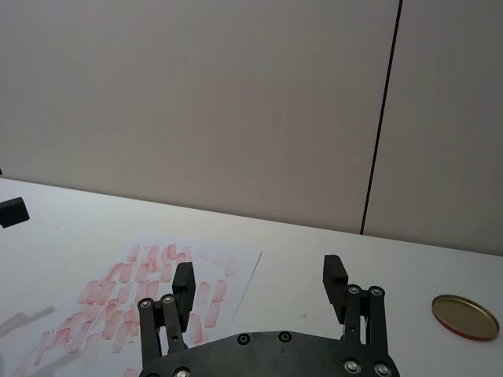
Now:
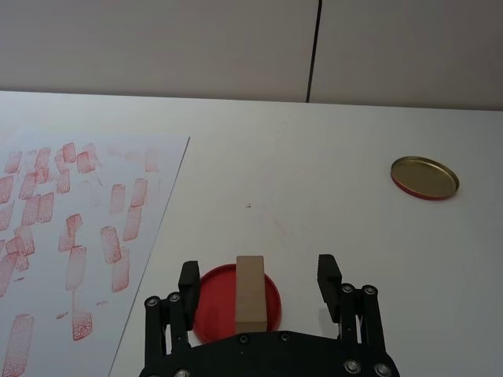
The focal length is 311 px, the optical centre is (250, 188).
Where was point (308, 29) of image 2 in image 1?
[363, 180]
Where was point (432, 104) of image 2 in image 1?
[478, 248]
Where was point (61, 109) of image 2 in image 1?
[169, 217]
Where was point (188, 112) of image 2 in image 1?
[262, 231]
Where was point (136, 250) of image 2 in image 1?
[213, 336]
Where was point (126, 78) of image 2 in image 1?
[219, 200]
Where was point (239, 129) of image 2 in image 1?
[301, 251]
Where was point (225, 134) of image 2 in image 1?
[290, 253]
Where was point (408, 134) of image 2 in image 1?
[451, 274]
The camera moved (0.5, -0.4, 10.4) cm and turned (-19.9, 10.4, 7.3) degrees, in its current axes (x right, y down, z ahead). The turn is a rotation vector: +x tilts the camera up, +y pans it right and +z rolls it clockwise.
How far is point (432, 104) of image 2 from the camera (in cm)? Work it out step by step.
Same point in image 1: (478, 248)
Lens distortion: small
With the camera's turn undone = (478, 248) rotated by (19.9, -10.4, -7.3) degrees = (401, 115)
Shift in x = 401 − 432 = -31 px
Pixels from centre = 401 − 250 = 151 px
Depth = (focal length × move right − pixels from centre × move ahead) / shift = (311 × 0.5 − 151 × 10.4) / (-31) = (155.5 − 1570.4) / (-31) = -1414.9 / (-31) = 45.6 cm
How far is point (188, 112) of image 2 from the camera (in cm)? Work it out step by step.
Same point in image 1: (262, 231)
Lens distortion: small
With the camera's turn undone = (262, 231) rotated by (19.9, -10.4, -7.3) degrees = (203, 123)
Shift in x = 203 − 188 = 15 px
Pixels from centre = 203 − 250 = -47 px
Depth = (focal length × move right − pixels from centre × move ahead) / shift = (311 × 0.5 − (-47) × 10.4) / 15 = (155.5 − (-488.8)) / 15 = 644.3 / 15 = 43.0 cm
